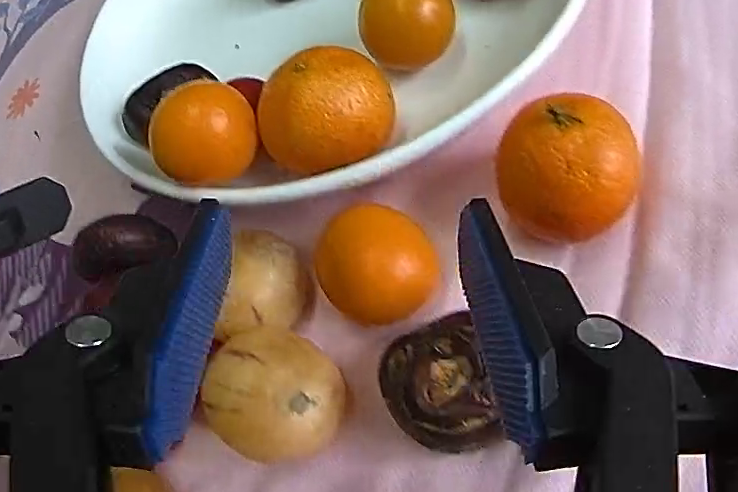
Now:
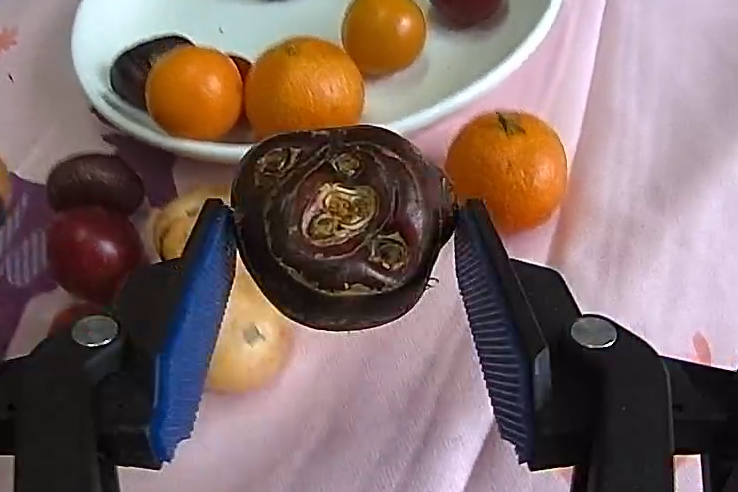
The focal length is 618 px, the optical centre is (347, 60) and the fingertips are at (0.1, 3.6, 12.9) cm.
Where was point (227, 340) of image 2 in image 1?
[270, 411]
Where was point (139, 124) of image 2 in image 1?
[152, 176]
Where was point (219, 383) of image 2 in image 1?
[273, 459]
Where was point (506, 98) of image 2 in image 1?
[558, 75]
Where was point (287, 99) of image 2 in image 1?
[303, 126]
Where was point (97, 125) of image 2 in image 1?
[122, 179]
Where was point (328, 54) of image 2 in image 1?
[342, 64]
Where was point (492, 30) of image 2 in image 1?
out of view
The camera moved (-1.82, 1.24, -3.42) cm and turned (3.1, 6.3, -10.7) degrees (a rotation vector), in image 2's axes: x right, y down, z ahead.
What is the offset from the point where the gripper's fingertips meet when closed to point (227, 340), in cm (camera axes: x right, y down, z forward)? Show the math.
Match in image 1: (270, 411)
Lens distortion: too large to triangulate
Depth by eye ≈ 17.2 cm
Right of the camera ≈ -3.7 cm
Down from the camera ≈ 8.5 cm
Offset = (right, down, depth) − fingertips = (-3.7, 8.5, 17.2) − (0.1, 3.6, 12.9) = (-3.8, 4.9, 4.3) cm
If I closed now, would that point be between the fingertips? no
